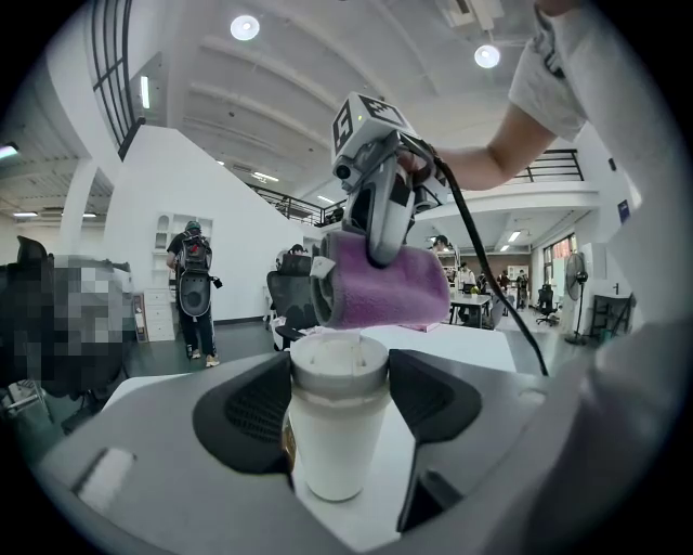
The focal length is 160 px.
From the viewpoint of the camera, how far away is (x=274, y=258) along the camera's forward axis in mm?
3470

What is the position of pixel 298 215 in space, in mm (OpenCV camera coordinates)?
(-1741, -2349, 6102)

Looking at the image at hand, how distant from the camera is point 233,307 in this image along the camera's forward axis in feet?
9.254

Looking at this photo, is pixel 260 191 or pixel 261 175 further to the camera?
pixel 261 175

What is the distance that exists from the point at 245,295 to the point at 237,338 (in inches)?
40.47

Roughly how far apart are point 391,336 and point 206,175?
12.436 ft

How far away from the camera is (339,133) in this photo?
158mm

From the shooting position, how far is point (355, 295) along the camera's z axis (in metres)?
0.110

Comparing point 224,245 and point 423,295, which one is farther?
point 224,245

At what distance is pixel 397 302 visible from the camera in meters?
0.123

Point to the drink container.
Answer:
[336, 428]

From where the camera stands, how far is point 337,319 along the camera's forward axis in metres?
0.107

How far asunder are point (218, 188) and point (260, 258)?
1631 millimetres

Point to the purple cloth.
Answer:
(384, 289)

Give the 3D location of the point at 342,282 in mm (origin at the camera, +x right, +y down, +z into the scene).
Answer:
(0, 5, 110)

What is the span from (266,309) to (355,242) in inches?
150.08

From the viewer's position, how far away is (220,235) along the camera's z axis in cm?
252.2

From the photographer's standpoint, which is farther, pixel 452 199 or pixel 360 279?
pixel 452 199

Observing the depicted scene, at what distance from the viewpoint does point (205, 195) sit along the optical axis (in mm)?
2247
